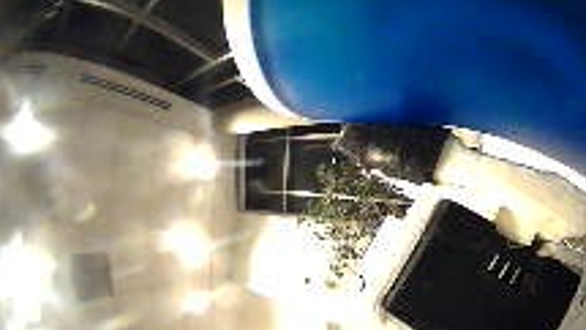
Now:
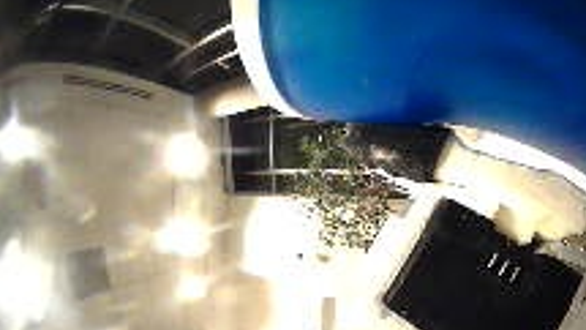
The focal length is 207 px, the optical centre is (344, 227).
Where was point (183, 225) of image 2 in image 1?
[191, 237]
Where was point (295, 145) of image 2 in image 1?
[310, 170]
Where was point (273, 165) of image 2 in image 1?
[286, 186]
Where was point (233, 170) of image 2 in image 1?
[245, 188]
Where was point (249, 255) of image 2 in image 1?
[255, 274]
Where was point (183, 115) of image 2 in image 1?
[200, 130]
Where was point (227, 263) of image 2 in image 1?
[232, 280]
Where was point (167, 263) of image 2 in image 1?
[172, 275]
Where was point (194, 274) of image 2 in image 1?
[199, 288]
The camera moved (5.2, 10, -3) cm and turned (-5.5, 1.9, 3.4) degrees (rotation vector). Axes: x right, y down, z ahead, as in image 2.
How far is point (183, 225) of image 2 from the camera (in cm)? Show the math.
Match in image 1: (191, 237)
Lens distortion: too large to triangulate
Estimated depth ≈ 290.7 cm
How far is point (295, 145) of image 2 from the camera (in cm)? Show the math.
Match in image 1: (310, 170)
Lens distortion: small
Without the rotation = (310, 170) rotated by (5.5, -1.9, -3.4) degrees = (298, 150)
Shift in y = 150 - 145 = 5 px, too small to triangulate
Estimated depth ≈ 330.1 cm
